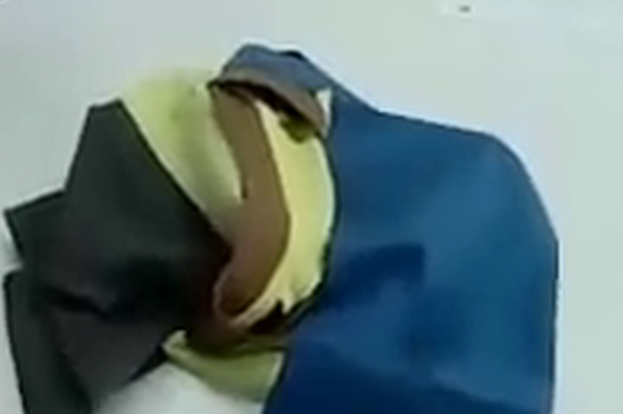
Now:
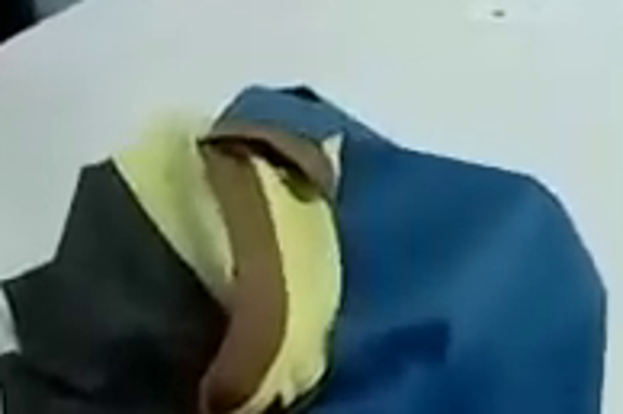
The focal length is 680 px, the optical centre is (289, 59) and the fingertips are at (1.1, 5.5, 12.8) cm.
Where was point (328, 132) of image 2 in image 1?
[320, 86]
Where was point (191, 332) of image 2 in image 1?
[196, 254]
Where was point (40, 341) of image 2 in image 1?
[47, 261]
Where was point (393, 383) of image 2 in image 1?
[377, 296]
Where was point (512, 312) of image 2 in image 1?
[479, 246]
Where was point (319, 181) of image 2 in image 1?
[315, 122]
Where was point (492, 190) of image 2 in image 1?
[463, 147]
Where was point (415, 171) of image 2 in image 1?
[392, 129]
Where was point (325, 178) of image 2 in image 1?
[320, 121]
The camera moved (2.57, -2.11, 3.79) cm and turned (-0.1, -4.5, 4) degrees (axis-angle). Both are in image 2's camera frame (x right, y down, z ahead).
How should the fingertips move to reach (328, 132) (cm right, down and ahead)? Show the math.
Match in image 1: (320, 86)
Lens distortion: small
With the camera's turn undone = (320, 86) rotated by (0.1, 4.5, -4) degrees = (376, 81)
Parallax in y = 81 - 132 = -51 px
Pixels from centre = 81 - 59 = 22 px
Depth = (focal length * move down - pixels from centre * move ahead) / parallax = (680 * (-2.11) - 22 * 3.79) / (-51) = (-1434.8 - 83.38) / (-51) = -1518.18 / (-51) = 29.8 cm
Right of the camera = (x - centre x) * depth / focal length = (328 - 289) * 29.8 / 680 = 1.7 cm
Down from the camera = (y - centre y) * depth / focal length = (132 - 59) * 29.8 / 680 = 3.2 cm
Offset = (right, down, depth) - fingertips = (1.7, 3.2, 29.8) - (1.1, 5.5, 12.8) = (0.6, -2.3, 17.0) cm
Between the fingers? no
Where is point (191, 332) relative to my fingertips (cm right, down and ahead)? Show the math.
Match in image 1: (196, 254)
Lens distortion: too large to triangulate
Estimated depth ≈ 25.8 cm
Right of the camera ≈ -4.0 cm
Down from the camera ≈ 11.1 cm
Offset = (right, down, depth) - fingertips = (-4.0, 11.1, 25.8) - (1.1, 5.5, 12.8) = (-5.1, 5.6, 13.0) cm
Between the fingers? no
